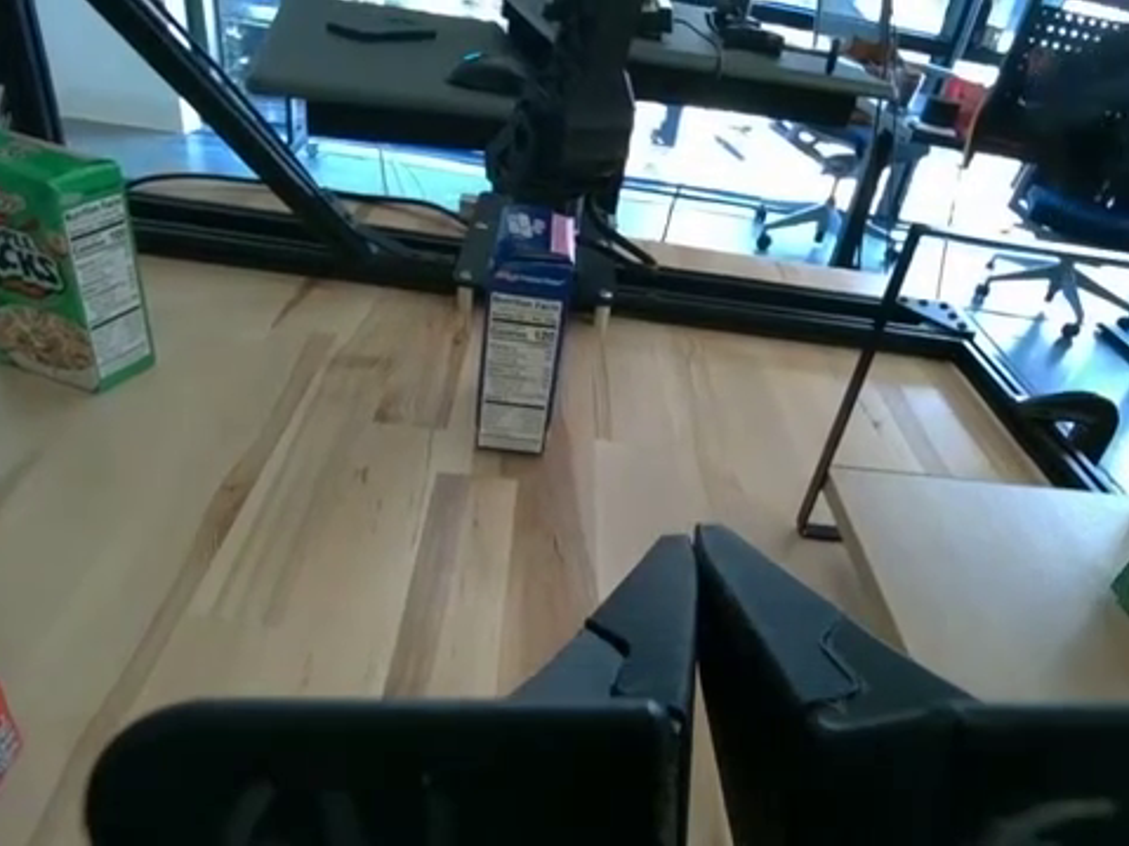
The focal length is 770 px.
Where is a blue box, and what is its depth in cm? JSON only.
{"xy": [529, 279], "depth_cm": 38.2}
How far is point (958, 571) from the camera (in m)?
0.355
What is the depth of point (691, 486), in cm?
45.0
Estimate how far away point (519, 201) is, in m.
0.543
